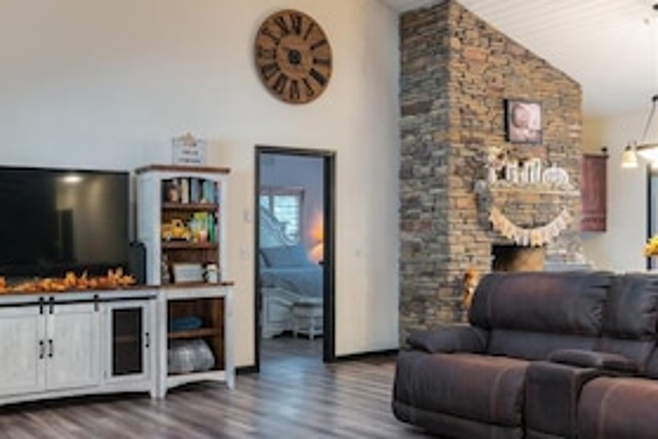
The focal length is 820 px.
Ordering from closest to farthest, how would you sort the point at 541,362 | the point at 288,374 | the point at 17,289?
1. the point at 541,362
2. the point at 17,289
3. the point at 288,374

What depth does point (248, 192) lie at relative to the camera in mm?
7307

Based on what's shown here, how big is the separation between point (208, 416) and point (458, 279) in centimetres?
311

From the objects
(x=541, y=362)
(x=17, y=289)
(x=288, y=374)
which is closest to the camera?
(x=541, y=362)

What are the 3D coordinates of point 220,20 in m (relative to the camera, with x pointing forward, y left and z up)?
(7.11, 0.96, 1.75)

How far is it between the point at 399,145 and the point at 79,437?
181 inches

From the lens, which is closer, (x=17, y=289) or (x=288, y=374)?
(x=17, y=289)

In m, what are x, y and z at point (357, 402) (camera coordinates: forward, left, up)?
(6.11, -0.19, -1.32)

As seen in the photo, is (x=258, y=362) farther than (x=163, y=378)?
Yes

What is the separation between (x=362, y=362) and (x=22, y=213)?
3.55 meters

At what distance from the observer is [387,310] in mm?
8344

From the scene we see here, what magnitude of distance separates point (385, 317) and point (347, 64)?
253 cm

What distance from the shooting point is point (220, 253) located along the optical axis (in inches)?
263

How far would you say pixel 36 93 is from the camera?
611cm

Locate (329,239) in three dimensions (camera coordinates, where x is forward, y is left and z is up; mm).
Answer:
(7882, 12, -182)

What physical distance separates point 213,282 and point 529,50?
13.9 feet

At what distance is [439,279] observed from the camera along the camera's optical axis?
25.9 ft

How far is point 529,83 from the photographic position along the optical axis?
8599 mm

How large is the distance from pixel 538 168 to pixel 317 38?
2677 mm

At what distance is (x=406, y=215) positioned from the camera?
834 centimetres

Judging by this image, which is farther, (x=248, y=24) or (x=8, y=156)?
(x=248, y=24)

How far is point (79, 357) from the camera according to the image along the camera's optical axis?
230 inches

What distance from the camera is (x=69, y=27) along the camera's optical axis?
6263mm
